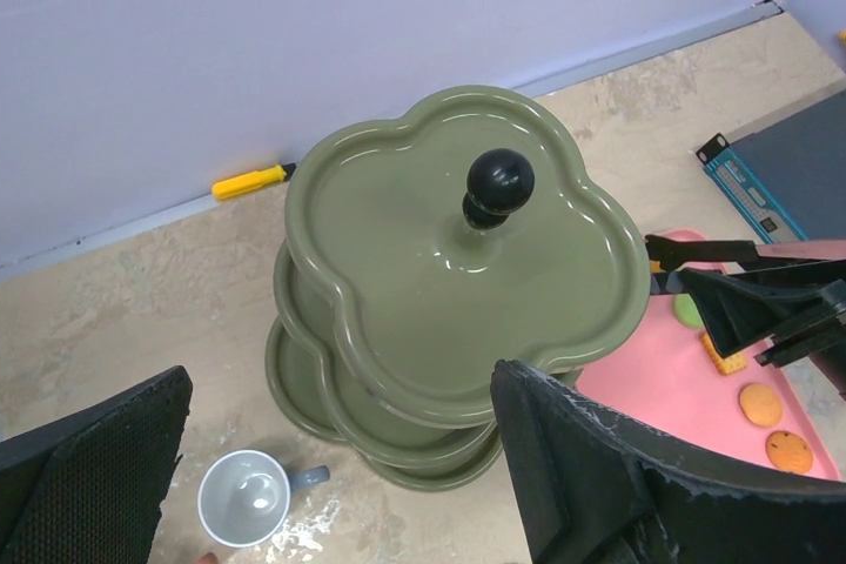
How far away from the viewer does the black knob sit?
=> roughly 22.1 centimetres
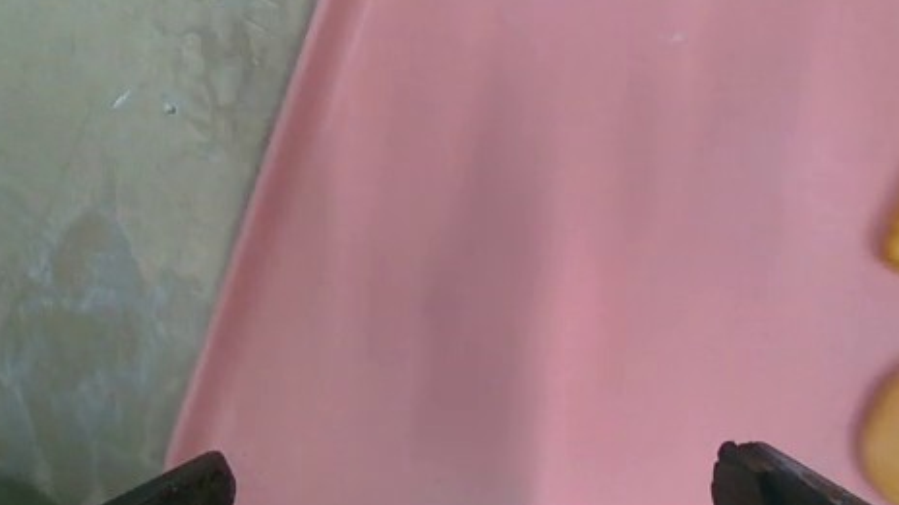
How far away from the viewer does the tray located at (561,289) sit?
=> roughly 22.4 centimetres
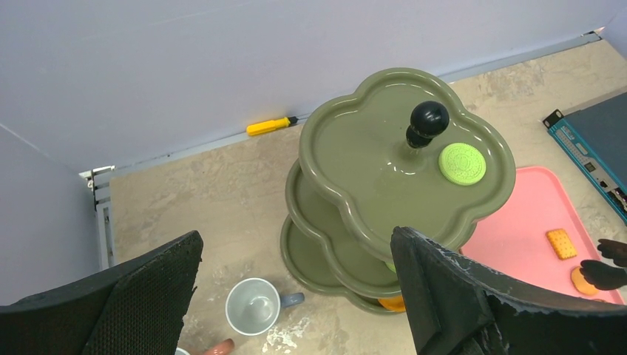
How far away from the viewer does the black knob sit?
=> roughly 24.3 centimetres
